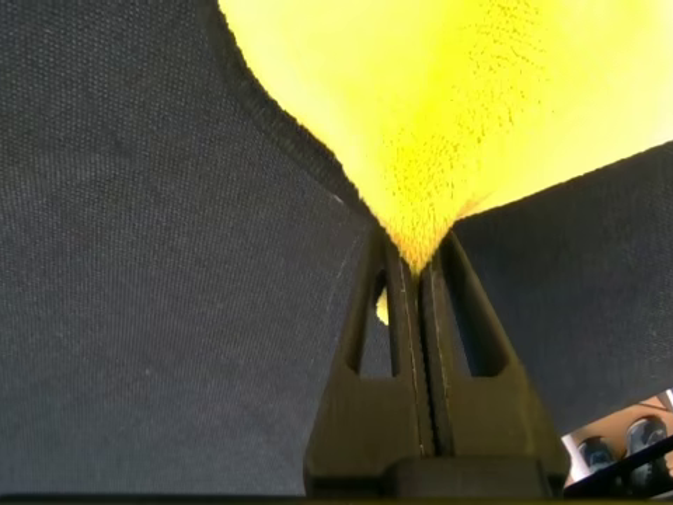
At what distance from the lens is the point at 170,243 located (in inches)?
8.27

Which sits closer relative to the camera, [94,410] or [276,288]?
[276,288]

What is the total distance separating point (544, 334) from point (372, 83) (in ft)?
0.595

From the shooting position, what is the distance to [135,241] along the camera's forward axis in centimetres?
21.0

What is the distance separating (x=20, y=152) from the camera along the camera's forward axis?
0.620ft

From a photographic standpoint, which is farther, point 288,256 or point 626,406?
point 626,406

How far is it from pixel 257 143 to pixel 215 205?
0.113 ft

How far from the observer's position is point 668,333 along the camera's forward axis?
0.240 m

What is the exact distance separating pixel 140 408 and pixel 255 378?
0.070 meters

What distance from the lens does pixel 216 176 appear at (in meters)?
0.194

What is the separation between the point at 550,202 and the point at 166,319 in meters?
0.193

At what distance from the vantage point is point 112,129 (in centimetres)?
18.4

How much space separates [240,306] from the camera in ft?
0.748

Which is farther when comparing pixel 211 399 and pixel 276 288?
pixel 211 399

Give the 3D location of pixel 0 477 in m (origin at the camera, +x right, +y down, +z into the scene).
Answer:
(-0.208, 0.140, 0.293)

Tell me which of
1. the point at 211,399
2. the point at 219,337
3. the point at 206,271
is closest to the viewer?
the point at 206,271

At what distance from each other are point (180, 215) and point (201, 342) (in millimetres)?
73

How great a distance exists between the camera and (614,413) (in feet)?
0.916

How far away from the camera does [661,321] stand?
0.235 meters

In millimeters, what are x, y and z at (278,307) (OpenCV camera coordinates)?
(-29, 28, 229)

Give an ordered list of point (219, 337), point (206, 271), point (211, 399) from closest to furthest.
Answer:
1. point (206, 271)
2. point (219, 337)
3. point (211, 399)

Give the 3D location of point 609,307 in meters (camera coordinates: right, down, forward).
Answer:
(0.144, 0.029, 0.230)
